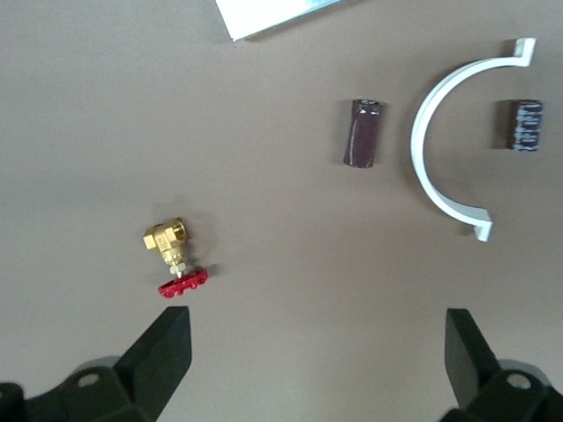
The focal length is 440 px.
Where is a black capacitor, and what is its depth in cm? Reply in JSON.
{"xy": [526, 112], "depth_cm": 39.5}
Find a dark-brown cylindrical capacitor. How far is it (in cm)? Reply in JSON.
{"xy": [365, 110], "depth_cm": 39.9}
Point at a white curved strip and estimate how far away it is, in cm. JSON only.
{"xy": [474, 216], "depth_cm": 43.3}
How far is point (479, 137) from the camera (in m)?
0.432
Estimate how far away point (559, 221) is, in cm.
45.9
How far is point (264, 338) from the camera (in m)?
0.502
